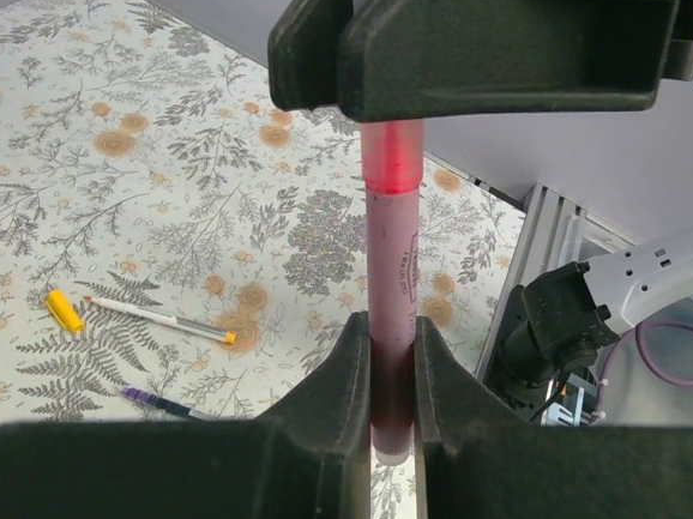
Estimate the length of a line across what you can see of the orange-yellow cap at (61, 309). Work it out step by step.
Physical size ~ 4.2 cm
Edges: (50, 293), (77, 331)
Size in the image = sqrt((77 - 50)**2 + (331 - 293)**2) = 47 px
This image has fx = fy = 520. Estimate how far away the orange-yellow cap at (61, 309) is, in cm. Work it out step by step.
Distance from the camera = focal length * physical size / size in the image = 520 * 4.2 / 47 = 46.5 cm
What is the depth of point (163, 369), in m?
0.448
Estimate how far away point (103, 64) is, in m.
0.626
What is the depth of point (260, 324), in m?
0.503
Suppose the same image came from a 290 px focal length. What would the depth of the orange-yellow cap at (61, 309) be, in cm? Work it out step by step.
Distance from the camera = focal length * physical size / size in the image = 290 * 4.2 / 47 = 25.9 cm
